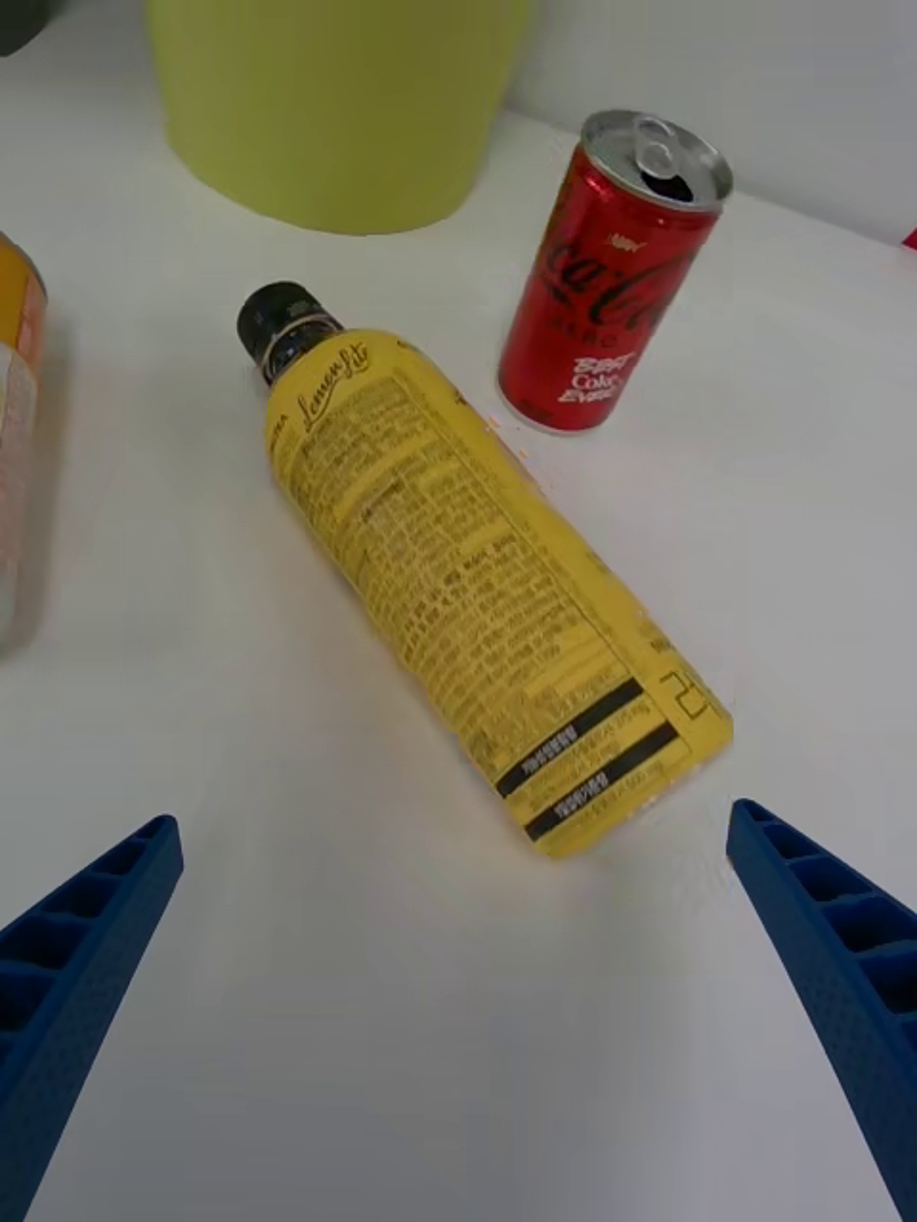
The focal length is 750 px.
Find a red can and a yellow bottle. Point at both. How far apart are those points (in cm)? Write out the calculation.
Red can: pixel (608, 275), depth ≈ 24.7 cm
Yellow bottle: pixel (478, 600), depth ≈ 19.3 cm
Offset in the image plane ≈ 11.8 cm
Depth offset = 24.7 - 19.3 = 5.4 cm
Straight-line distance = √(offset in the image plane² + depth offset²) = √(11.8² + 5.4²) = 13.0 cm
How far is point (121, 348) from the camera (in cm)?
28.2
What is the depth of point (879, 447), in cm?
36.3
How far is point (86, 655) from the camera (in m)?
0.220
